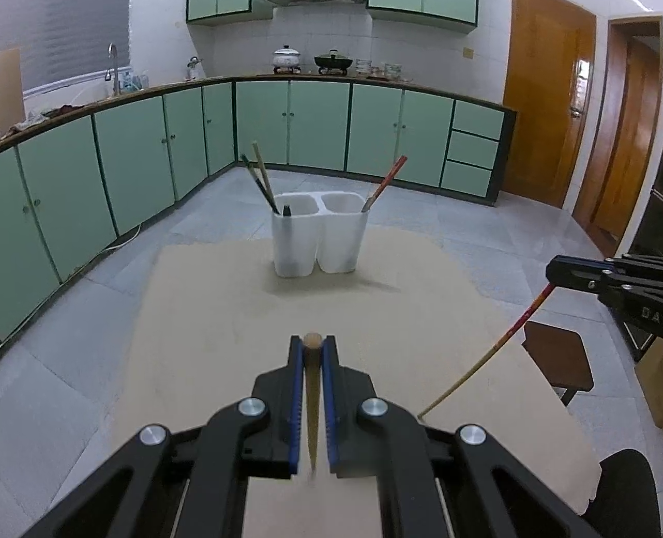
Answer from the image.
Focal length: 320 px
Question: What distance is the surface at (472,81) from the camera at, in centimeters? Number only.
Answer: 219.8

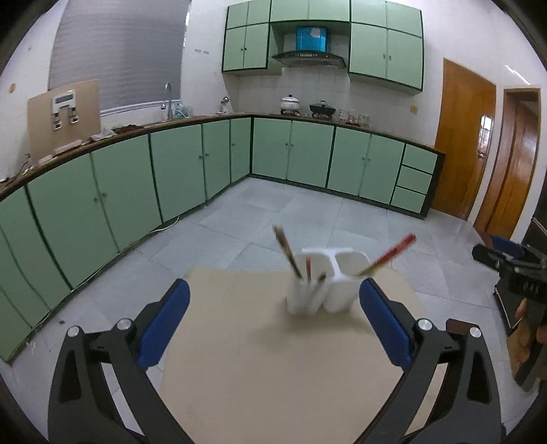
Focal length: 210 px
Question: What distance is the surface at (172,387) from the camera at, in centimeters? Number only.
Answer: 24.2

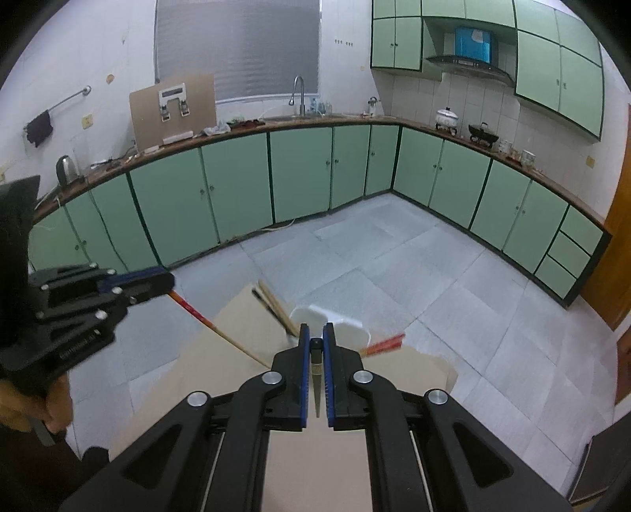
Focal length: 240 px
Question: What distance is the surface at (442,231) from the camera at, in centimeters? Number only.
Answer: 191.7

